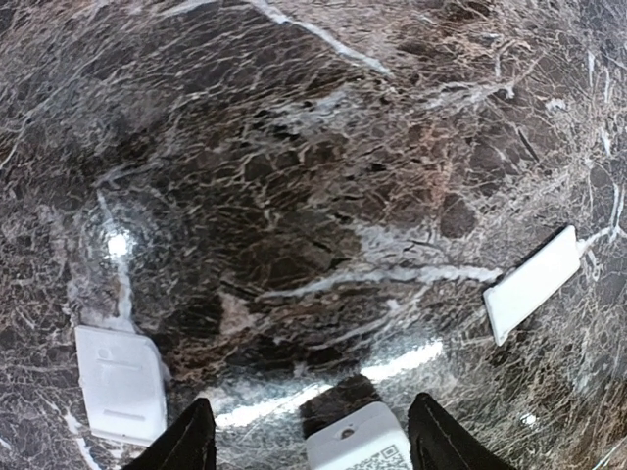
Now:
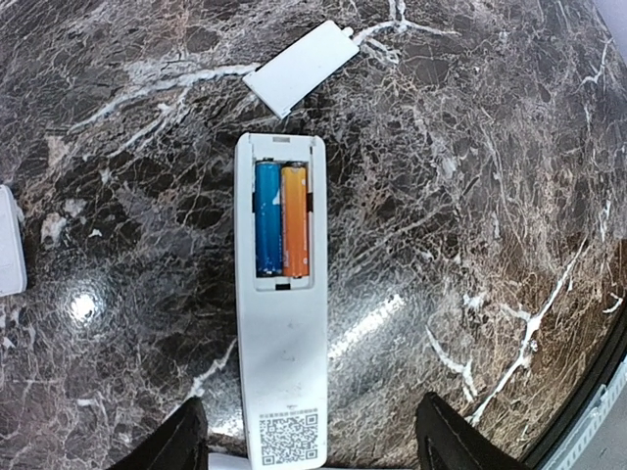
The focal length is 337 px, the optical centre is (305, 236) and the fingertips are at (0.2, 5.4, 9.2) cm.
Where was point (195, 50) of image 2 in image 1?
[447, 233]
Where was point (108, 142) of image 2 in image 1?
[313, 331]
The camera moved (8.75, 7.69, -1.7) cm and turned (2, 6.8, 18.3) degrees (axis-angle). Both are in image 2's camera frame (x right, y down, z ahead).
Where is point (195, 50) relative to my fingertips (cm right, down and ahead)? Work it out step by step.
Same point in image 1: (447, 233)
Lens distortion: too large to triangulate
Depth by eye ≈ 13.6 cm
Right of the camera ≈ -5.2 cm
Down from the camera ≈ -8.7 cm
From the fingertips = (right, down, depth) − fingertips = (-5.2, -8.7, 13.6) − (0.2, 5.4, 9.2) = (-5.4, -14.1, 4.4) cm
Between the fingers? no
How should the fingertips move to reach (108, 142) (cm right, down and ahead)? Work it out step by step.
Same point in image 1: (313, 331)
Lens distortion: too large to triangulate
Depth by eye ≈ 12.7 cm
Right of the camera ≈ -8.7 cm
Down from the camera ≈ -4.1 cm
From the fingertips = (right, down, depth) − fingertips = (-8.7, -4.1, 12.7) − (0.2, 5.4, 9.2) = (-8.9, -9.5, 3.5) cm
Between the fingers? no
